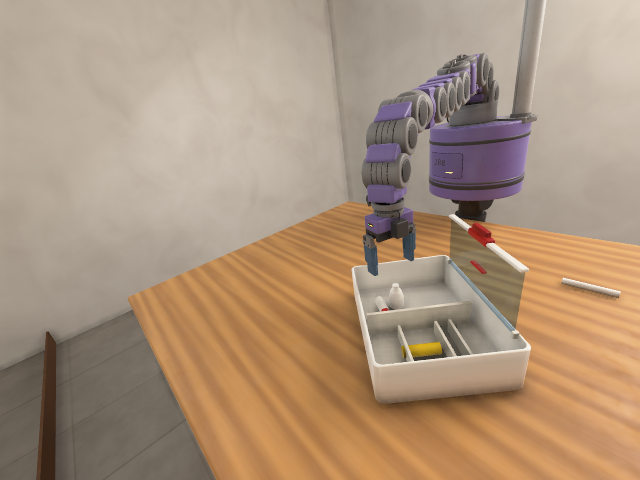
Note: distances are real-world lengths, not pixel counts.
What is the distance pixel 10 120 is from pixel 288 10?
2.358 metres

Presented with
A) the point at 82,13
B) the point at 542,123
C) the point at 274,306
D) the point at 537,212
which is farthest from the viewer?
the point at 537,212

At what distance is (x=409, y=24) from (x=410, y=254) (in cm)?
266.8

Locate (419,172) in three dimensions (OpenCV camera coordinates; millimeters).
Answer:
(1024, -695, 2897)

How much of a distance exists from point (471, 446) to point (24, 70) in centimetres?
268.9

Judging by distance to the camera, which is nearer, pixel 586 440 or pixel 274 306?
pixel 586 440

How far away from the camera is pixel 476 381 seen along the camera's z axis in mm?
479

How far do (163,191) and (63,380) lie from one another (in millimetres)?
1409

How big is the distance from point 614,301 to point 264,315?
84.6 centimetres

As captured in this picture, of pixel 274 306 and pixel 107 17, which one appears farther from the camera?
pixel 107 17

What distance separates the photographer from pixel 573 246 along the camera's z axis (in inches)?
34.54

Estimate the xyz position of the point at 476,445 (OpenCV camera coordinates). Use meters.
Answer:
(0.236, 0.310, 0.425)

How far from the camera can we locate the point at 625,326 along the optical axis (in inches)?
22.83

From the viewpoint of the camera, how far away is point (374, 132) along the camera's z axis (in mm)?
561

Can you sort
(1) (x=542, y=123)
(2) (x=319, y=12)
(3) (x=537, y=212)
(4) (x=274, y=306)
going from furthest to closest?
(2) (x=319, y=12), (3) (x=537, y=212), (1) (x=542, y=123), (4) (x=274, y=306)

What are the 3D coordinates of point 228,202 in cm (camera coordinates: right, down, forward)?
(-87.3, -35.8, 268.7)

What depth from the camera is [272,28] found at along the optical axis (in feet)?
8.577

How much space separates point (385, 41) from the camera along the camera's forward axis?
2.654 metres

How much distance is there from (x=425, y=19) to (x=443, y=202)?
157.9 cm

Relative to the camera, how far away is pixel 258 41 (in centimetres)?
255.4

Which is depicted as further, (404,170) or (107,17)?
(107,17)

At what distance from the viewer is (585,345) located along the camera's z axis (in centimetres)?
55.3

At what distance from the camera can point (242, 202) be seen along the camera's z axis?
9.131 feet
